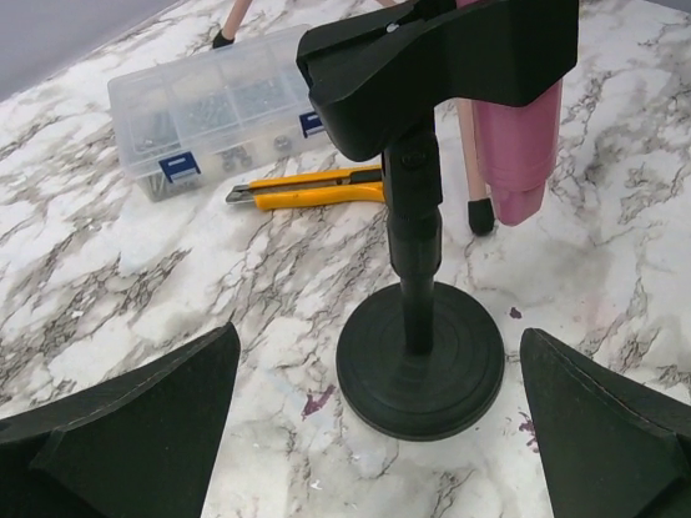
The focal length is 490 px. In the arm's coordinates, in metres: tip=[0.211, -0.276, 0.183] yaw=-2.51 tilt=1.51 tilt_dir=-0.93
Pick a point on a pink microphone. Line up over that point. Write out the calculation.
Pink microphone: at (517, 137)
Going straight down, the gripper lands at: (405, 482)
Error right in the picture ≈ 0.049 m
Error up in the picture ≈ 0.071 m
Picture right, in the arm's axes = (cos(yaw), sin(yaw)) = (cos(-2.51), sin(-2.51)) = (-0.807, -0.590)
Picture up, in the arm's axes = (-sin(yaw), cos(yaw)) = (0.590, -0.807)
Move = error right · picture right + error up · picture up = 0.049 · (-0.807, -0.590) + 0.071 · (0.590, -0.807) = (0.002, -0.086) m
New position = tip + move = (0.211, -0.276) + (0.002, -0.086) = (0.213, -0.362) m
Distance to move = √(0.002² + (-0.086)²) = 0.086 m
Lined up to begin with (within 0.02 m)? 0.086 ≥ 0.02, so no
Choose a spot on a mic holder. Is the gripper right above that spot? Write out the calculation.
Mic holder: at (419, 356)
Going straight down, the gripper lands at: (405, 482)
Error right in the picture ≈ 0.010 m
Error up in the picture ≈ 0.071 m
Picture right, in the arm's axes = (cos(yaw), sin(yaw)) = (cos(-2.51), sin(-2.51)) = (-0.807, -0.590)
Picture up, in the arm's axes = (-sin(yaw), cos(yaw)) = (0.590, -0.807)
Move = error right · picture right + error up · picture up = 0.010 · (-0.807, -0.590) + 0.071 · (0.590, -0.807) = (0.034, -0.063) m
New position = tip + move = (0.211, -0.276) + (0.034, -0.063) = (0.245, -0.339) m
Distance to move = √(0.034² + (-0.063)²) = 0.072 m
Lined up (within 0.02 m)? 0.072 ≥ 0.02, so no
